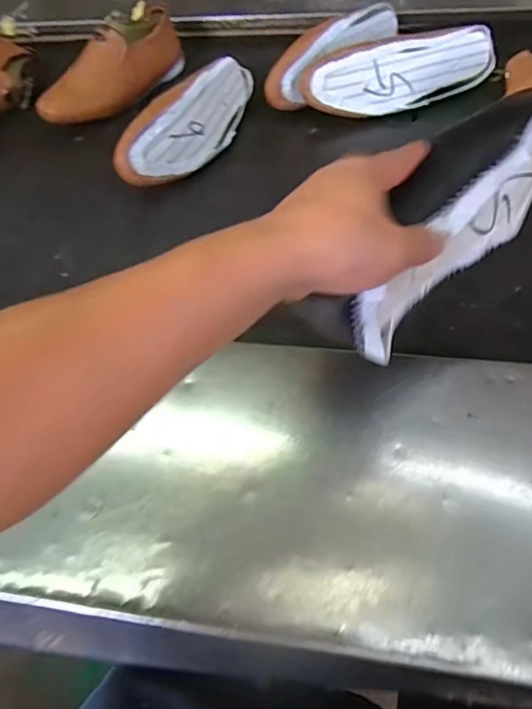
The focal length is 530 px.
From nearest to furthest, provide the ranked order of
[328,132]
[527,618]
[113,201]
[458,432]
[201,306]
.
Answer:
[201,306], [527,618], [458,432], [113,201], [328,132]

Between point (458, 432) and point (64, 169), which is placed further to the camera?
point (64, 169)

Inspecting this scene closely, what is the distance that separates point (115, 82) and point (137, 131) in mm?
189

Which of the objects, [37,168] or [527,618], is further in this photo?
[37,168]

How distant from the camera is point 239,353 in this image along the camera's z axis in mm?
451

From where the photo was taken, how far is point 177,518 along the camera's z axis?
1.253 feet

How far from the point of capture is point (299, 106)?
0.734 m

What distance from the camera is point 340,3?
2.926 ft

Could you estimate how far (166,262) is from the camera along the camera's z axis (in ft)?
0.837

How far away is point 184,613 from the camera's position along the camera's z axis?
342 mm

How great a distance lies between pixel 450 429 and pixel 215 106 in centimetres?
53.0

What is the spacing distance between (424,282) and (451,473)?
135 mm

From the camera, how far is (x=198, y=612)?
34.1 centimetres

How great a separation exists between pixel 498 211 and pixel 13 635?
0.445 m

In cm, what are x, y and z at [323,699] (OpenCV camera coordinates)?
(4.7, 28.6, 45.2)

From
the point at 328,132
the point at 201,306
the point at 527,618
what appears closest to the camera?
the point at 201,306

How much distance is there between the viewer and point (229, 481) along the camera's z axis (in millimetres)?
391

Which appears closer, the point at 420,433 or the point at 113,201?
the point at 420,433

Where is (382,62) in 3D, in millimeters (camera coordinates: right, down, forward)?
(153, -382, 690)

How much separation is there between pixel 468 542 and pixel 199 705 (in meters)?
0.306

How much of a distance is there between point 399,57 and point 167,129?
321 mm

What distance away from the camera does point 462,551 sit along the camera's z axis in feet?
1.144

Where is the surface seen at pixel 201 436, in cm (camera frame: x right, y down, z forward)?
(-5.0, 6.3, 41.3)
